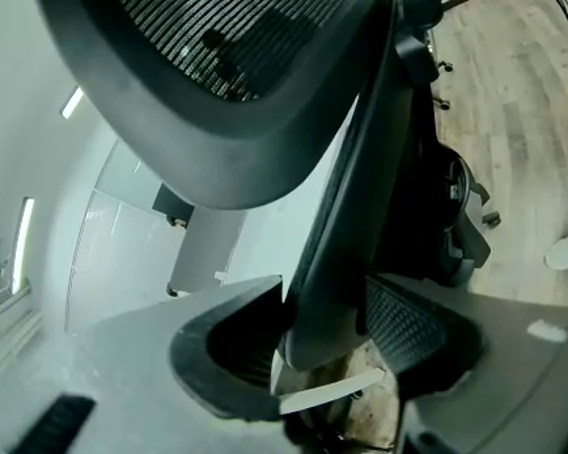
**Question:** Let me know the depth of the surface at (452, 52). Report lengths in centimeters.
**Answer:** Roughly 80.2 cm.

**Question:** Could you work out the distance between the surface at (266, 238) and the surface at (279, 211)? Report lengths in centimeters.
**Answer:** Roughly 12.3 cm.

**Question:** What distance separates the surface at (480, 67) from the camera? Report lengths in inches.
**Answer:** Roughly 24.8 in.

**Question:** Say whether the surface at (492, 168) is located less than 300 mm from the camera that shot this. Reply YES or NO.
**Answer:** NO.

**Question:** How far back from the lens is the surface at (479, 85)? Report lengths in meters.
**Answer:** Roughly 0.657 m.

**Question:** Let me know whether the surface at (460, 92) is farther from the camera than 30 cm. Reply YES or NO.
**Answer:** YES.

